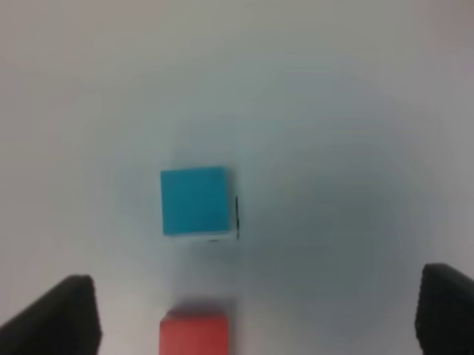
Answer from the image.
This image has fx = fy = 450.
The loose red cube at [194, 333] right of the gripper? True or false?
False.
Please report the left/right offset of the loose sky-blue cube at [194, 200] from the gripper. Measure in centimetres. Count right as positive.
-2.5
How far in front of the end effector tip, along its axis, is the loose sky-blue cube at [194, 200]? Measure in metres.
0.146
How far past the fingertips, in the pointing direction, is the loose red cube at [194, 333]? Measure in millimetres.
104
